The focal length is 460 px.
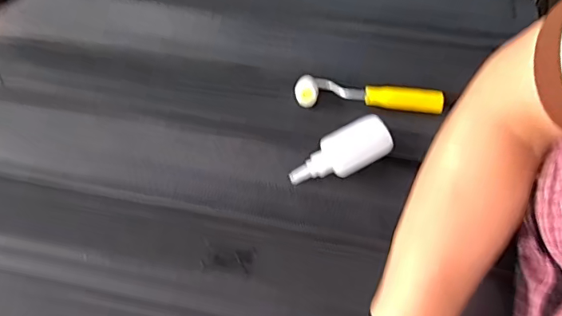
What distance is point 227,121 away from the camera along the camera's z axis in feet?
1.937

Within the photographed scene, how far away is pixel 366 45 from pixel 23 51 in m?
0.484

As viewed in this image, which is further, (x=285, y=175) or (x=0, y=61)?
(x=0, y=61)

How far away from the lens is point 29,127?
23.69 inches

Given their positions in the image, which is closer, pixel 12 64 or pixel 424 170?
pixel 424 170

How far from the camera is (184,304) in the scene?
1.534 feet

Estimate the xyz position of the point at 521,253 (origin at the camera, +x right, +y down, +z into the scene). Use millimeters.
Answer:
(200, 79, 371)

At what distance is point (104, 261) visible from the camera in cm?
50.2

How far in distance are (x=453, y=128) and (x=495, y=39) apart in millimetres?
331

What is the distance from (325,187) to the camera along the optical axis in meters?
0.513

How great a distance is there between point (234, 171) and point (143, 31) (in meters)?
0.285

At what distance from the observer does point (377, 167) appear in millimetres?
525

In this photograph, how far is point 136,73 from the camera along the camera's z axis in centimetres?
63.7

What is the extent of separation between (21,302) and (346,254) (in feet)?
1.132

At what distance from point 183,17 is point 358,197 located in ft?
1.330

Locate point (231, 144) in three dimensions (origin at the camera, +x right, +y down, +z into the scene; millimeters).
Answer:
(-59, -16, 568)

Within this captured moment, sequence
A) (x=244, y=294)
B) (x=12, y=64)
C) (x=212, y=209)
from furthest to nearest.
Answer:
1. (x=12, y=64)
2. (x=212, y=209)
3. (x=244, y=294)

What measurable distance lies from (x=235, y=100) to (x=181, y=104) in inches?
2.71

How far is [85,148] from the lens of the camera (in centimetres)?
57.8

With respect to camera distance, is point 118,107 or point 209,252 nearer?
point 209,252

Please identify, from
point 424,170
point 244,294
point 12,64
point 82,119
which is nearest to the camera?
point 424,170

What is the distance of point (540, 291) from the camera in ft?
1.096

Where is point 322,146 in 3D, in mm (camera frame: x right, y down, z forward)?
(49, -13, 529)
